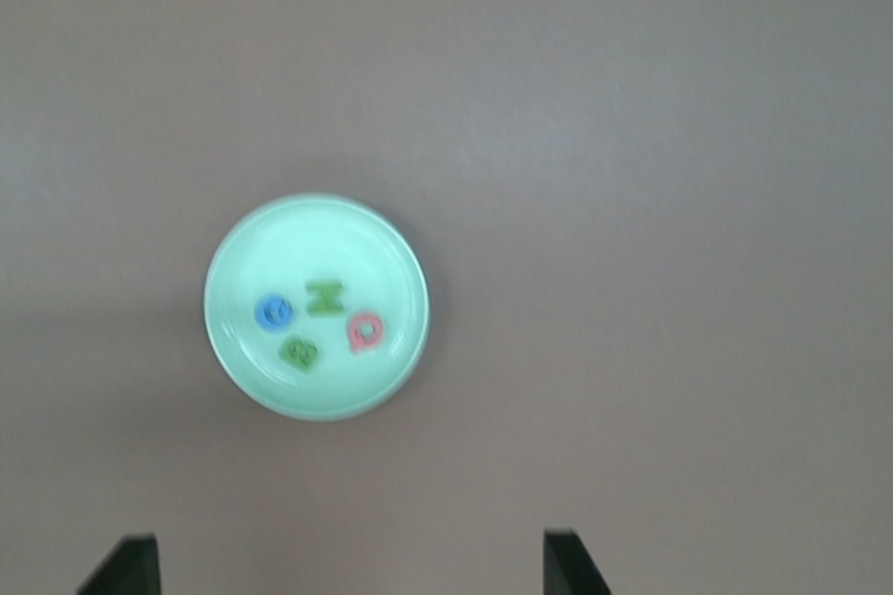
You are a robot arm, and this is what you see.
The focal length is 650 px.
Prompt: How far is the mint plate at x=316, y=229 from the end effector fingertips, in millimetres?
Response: 446 mm

